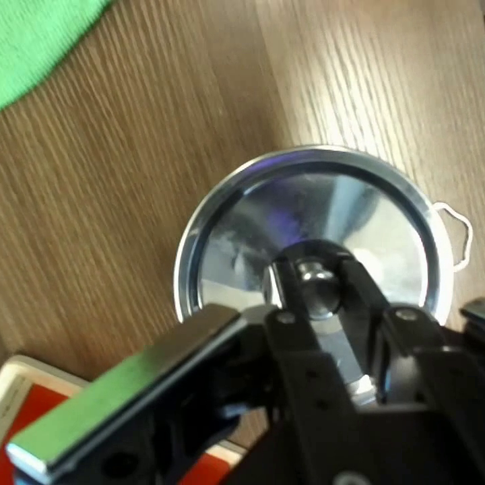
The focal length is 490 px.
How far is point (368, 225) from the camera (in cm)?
17.5
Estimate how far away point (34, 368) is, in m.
0.25
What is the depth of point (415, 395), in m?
0.11
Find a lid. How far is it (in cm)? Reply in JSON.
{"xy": [240, 235], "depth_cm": 17.5}
